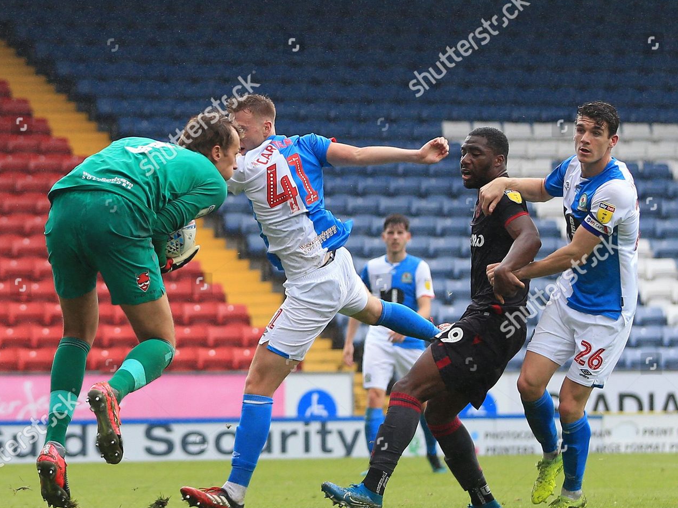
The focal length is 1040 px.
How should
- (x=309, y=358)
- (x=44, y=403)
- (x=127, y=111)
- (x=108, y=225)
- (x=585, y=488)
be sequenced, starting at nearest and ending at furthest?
1. (x=108, y=225)
2. (x=585, y=488)
3. (x=44, y=403)
4. (x=309, y=358)
5. (x=127, y=111)

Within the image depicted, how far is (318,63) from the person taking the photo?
18256 mm

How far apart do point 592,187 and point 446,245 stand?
1002 cm

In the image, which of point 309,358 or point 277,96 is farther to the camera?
point 277,96

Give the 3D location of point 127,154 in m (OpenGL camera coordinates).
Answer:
(-0.95, 0.44, -4.61)

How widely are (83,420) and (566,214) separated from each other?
681 centimetres

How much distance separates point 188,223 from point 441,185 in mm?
12189

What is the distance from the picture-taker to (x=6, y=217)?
14.4 metres

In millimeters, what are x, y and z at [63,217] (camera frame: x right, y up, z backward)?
(-1172, 156, -4384)

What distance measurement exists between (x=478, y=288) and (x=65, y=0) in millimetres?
14591

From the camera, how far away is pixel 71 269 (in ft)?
15.0

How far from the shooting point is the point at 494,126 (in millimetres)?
17824

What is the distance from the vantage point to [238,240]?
1525cm

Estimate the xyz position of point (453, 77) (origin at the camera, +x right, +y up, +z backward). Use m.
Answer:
(2.06, 3.17, -18.66)

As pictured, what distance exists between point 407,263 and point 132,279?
5643 mm

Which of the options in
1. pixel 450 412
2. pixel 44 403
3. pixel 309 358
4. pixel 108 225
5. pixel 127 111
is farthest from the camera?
pixel 127 111

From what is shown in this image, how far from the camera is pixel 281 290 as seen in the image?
14.7 metres

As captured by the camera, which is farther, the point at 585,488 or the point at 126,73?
the point at 126,73

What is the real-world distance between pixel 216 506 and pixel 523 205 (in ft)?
7.10

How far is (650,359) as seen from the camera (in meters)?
14.1

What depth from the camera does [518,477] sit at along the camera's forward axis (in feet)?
29.3

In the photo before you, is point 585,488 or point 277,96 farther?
point 277,96

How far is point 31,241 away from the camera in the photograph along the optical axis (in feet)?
46.5
